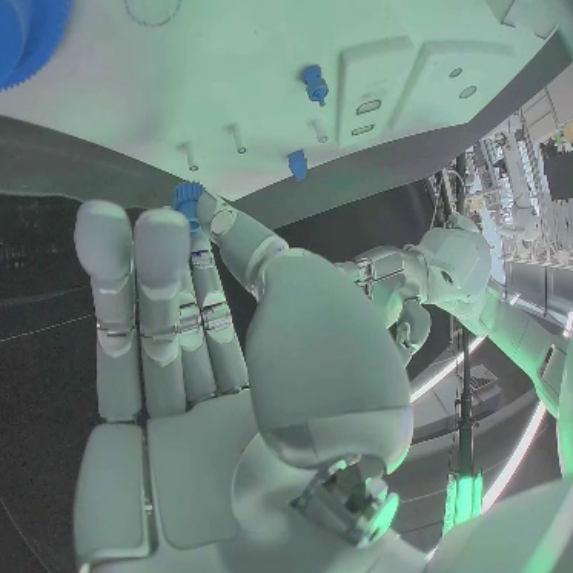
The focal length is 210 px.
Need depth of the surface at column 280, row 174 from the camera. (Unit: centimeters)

Close to 27.2 cm.

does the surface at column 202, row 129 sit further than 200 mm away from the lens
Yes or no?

No.

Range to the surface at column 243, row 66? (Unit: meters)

Depth: 0.092 m.

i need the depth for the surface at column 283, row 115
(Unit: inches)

Around 6.0 in.

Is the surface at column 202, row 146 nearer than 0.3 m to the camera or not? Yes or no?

Yes.

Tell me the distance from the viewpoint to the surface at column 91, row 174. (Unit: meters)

I'd estimate 0.122 m.

